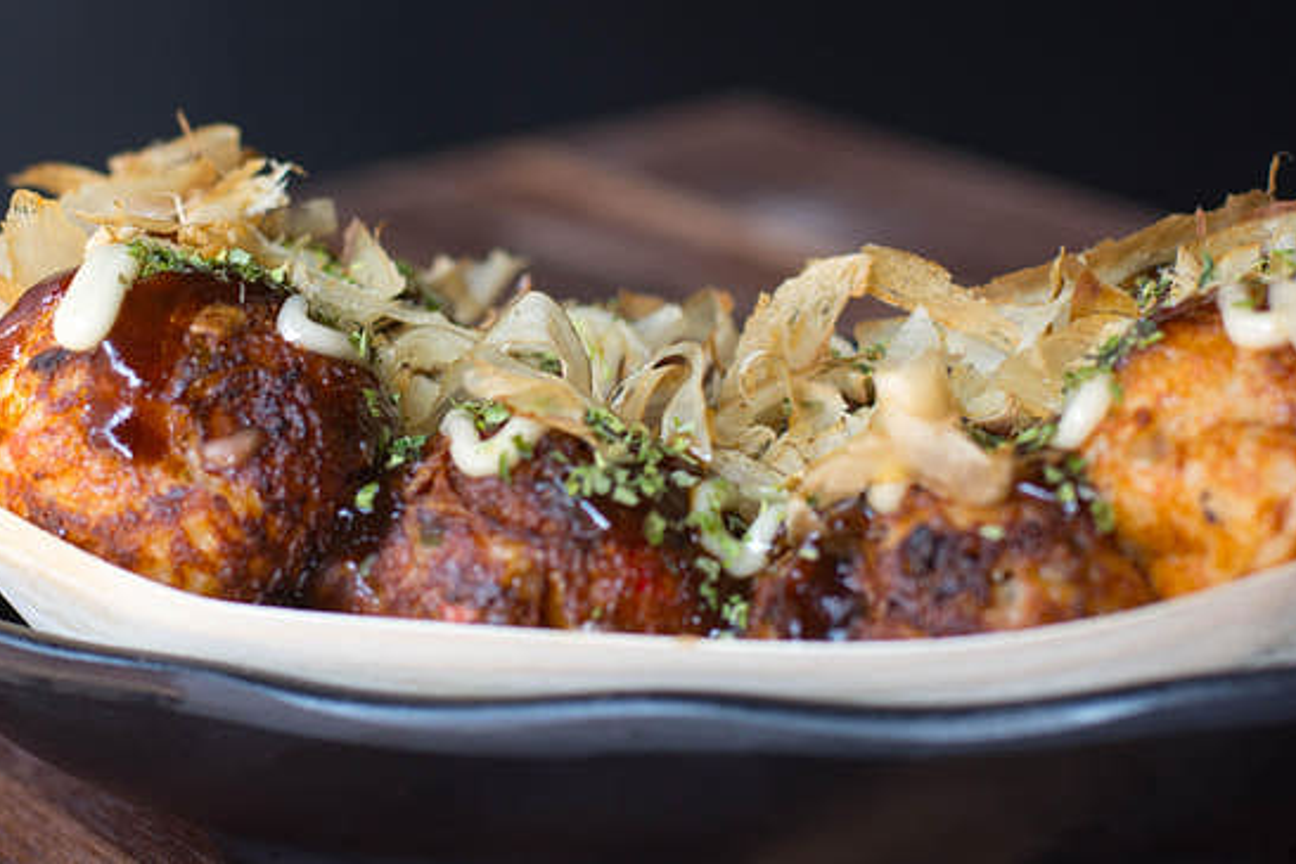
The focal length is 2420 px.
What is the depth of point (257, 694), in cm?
21.9
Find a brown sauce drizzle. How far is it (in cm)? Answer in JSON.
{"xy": [17, 323], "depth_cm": 25.0}
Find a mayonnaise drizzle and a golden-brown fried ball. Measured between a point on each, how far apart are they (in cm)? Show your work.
Mayonnaise drizzle: pixel (95, 297), depth ~ 24.2 cm
Golden-brown fried ball: pixel (167, 434), depth ~ 23.7 cm
Offset across the image ~ 1.6 cm
Depth offset = 24.2 - 23.7 = 0.5 cm
Total distance = sqrt(offset across the image**2 + depth offset**2) = sqrt(1.6**2 + 0.5**2) = 1.7 cm
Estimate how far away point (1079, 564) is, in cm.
21.9
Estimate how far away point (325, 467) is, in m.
0.240
